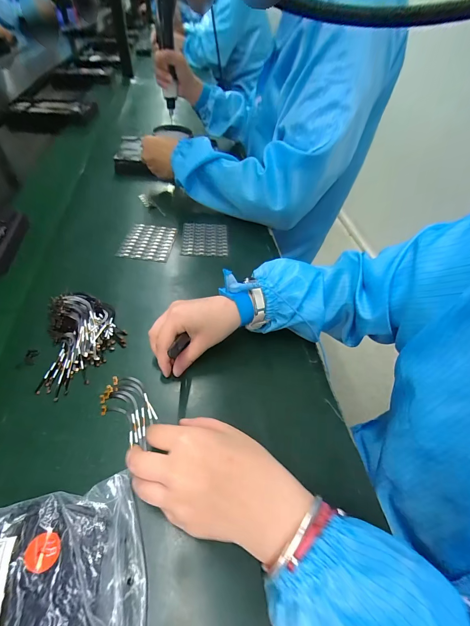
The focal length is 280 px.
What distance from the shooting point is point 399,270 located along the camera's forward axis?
31.0cm

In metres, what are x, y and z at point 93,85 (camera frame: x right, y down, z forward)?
(-0.643, -0.993, 1.320)

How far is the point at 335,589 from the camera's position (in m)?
0.14

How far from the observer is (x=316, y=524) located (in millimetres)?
153

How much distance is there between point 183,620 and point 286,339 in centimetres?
27.8

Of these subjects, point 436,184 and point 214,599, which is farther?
point 436,184

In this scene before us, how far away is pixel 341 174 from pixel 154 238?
0.34 metres

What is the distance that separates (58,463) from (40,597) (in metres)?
0.10

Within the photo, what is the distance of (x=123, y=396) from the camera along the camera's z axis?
0.29 metres

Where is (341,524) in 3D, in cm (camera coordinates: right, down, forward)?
(6.4, 13.1, 16.1)

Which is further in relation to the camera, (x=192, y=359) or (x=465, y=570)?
(x=192, y=359)

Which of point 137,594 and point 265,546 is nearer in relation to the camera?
point 265,546

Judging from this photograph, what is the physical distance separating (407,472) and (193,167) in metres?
0.52

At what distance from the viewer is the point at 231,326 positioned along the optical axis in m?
0.31

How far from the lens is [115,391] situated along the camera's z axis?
291 mm

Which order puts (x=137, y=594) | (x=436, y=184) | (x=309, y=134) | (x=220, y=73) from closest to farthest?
(x=137, y=594) → (x=309, y=134) → (x=436, y=184) → (x=220, y=73)

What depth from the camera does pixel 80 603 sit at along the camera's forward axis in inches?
6.62

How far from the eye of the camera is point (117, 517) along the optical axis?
20.1 centimetres

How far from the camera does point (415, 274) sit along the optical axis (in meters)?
0.28

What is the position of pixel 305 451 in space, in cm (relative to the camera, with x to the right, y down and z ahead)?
(7.0, 14.4, 27.4)

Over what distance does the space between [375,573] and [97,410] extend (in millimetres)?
262

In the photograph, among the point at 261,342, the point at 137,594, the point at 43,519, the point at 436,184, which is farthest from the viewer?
the point at 436,184

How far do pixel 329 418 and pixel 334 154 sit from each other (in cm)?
39.7
